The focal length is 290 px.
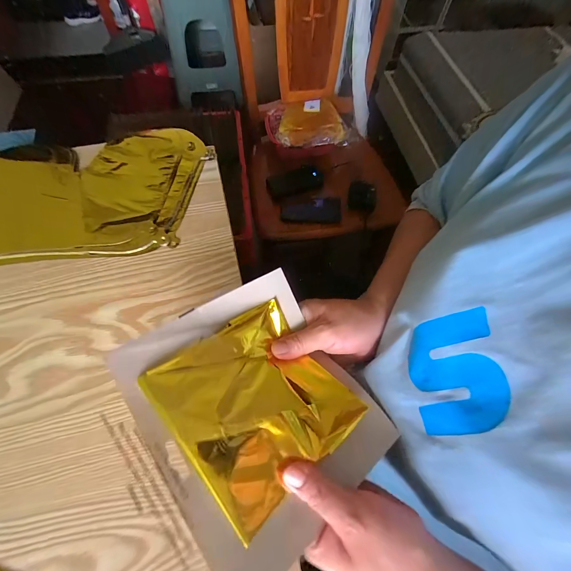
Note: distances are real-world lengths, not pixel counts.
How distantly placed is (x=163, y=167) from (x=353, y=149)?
2.035ft

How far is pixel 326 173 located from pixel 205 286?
25.60 inches

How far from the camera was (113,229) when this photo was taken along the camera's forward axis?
14.54 inches

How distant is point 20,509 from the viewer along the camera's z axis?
0.840 ft

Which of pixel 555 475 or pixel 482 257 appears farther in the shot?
pixel 482 257

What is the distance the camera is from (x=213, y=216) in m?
0.390

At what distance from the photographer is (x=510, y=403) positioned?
0.571 feet

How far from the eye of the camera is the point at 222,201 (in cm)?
40.2

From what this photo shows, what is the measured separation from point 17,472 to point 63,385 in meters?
0.077

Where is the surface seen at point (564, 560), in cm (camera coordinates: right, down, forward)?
(14.5, 14.3, 15.2)

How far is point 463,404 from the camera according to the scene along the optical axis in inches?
7.46

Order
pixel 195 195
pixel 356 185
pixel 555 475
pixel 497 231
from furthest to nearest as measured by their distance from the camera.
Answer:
pixel 356 185
pixel 195 195
pixel 497 231
pixel 555 475

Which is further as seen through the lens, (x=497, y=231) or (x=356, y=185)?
(x=356, y=185)

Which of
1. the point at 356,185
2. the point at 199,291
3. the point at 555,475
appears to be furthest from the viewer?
the point at 356,185

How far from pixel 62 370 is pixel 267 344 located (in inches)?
8.64

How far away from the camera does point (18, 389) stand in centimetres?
29.8

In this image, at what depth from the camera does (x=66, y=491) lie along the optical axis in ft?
0.862

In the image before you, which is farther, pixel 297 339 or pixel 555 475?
pixel 297 339

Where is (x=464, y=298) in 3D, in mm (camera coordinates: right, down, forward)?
(125, 9, 205)

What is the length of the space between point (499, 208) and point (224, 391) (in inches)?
9.59

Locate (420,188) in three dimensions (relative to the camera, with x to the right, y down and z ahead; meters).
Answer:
(0.168, -0.121, 0.366)

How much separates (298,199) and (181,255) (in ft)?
1.884

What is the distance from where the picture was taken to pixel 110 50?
1.677m
